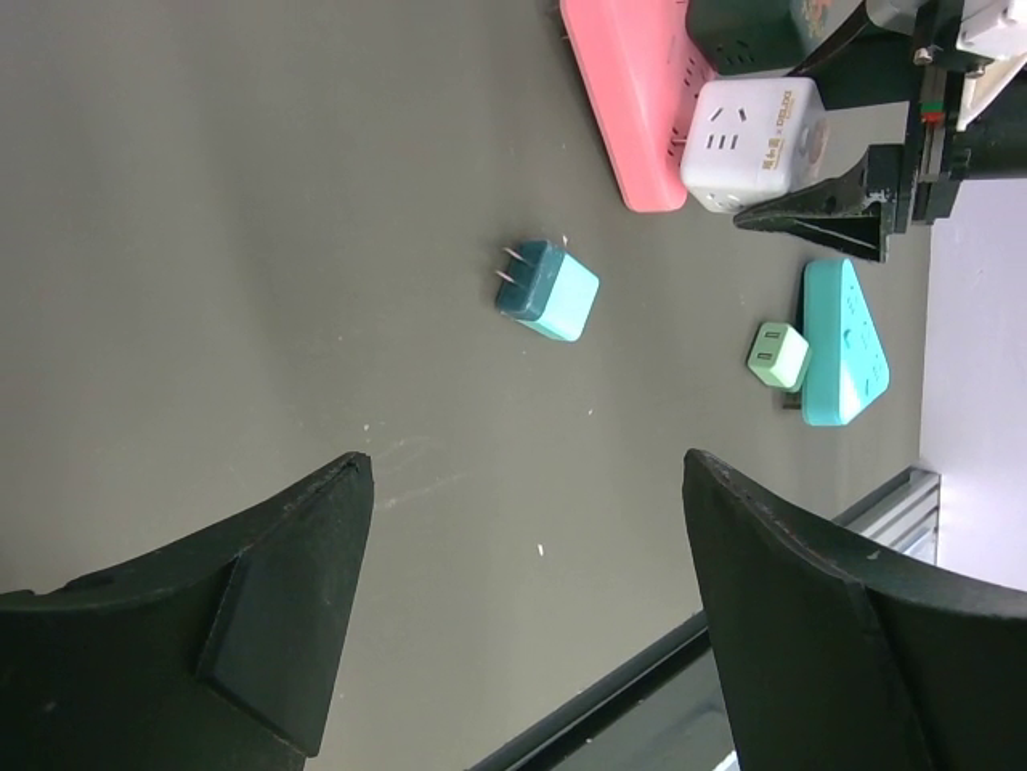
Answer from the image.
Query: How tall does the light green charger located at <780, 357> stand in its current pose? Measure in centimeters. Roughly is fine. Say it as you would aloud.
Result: three centimetres
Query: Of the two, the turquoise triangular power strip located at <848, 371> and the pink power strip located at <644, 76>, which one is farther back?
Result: the turquoise triangular power strip
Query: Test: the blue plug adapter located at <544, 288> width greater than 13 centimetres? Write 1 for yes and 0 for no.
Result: 0
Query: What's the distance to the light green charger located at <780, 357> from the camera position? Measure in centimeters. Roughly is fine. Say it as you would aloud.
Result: forty-seven centimetres
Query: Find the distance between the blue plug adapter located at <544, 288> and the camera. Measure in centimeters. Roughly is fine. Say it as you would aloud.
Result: thirty-three centimetres
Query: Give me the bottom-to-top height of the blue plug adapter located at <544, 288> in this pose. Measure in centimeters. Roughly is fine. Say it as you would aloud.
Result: three centimetres
